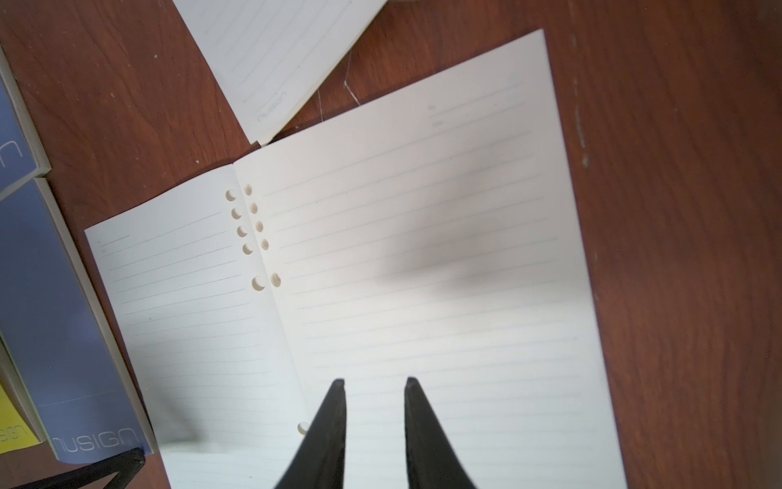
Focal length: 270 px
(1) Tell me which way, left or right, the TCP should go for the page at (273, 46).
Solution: Left
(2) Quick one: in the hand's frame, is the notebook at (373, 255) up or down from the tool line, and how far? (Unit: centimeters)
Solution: 2.2 cm up
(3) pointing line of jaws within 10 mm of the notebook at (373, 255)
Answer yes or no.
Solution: No
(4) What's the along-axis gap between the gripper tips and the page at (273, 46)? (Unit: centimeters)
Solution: 9.0 cm
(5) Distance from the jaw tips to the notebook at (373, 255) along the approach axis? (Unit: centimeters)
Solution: 5.5 cm
